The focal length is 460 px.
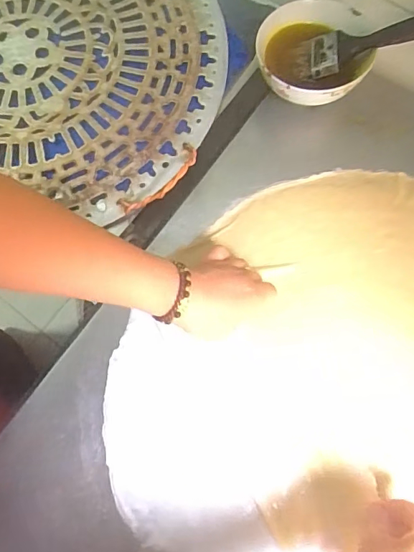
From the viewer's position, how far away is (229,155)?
570mm

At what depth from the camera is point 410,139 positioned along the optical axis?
579 mm

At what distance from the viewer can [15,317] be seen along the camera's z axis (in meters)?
1.305

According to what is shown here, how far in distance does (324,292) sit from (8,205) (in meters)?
0.350

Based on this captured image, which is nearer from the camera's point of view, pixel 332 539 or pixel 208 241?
pixel 332 539

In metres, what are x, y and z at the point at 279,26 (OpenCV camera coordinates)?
(0.092, -0.318, 0.570)

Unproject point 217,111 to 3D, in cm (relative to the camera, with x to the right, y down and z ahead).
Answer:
(1.3, -20.4, 55.7)

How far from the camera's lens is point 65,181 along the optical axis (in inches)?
20.37

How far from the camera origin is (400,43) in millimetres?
515

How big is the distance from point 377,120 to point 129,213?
33.2 centimetres

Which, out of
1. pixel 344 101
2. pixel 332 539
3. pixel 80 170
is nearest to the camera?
pixel 332 539

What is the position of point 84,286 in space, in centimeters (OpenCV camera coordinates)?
(-9.6, 0.7, 35.7)

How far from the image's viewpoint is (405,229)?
53.7 centimetres

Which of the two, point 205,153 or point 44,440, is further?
point 205,153

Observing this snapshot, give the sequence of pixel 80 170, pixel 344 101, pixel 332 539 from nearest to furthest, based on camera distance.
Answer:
pixel 332 539, pixel 80 170, pixel 344 101

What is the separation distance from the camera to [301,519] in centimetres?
45.6

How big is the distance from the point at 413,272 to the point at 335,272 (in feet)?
0.272

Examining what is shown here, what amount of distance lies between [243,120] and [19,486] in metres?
0.481

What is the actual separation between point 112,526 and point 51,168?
381mm

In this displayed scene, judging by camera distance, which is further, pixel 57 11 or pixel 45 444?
pixel 57 11

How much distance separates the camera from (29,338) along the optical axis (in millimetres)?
1280

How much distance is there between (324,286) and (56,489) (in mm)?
348

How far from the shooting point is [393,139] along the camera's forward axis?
0.576m
